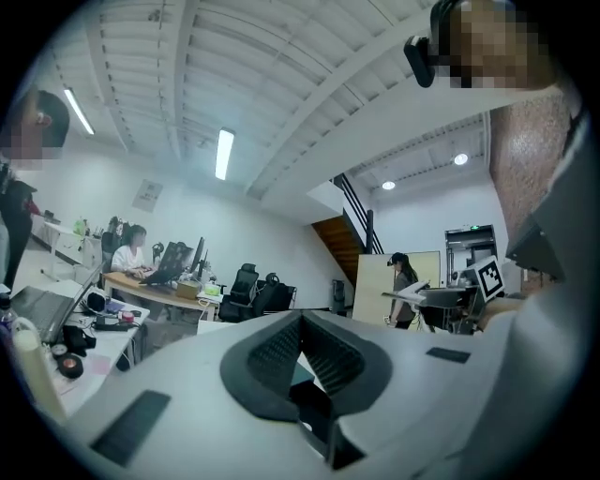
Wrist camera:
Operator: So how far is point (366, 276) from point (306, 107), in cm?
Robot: 377
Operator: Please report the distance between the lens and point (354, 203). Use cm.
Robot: 411
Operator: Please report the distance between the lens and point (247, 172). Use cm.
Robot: 301
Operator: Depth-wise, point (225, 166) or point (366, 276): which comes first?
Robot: point (225, 166)
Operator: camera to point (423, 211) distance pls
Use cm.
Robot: 537
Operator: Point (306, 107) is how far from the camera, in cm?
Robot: 132
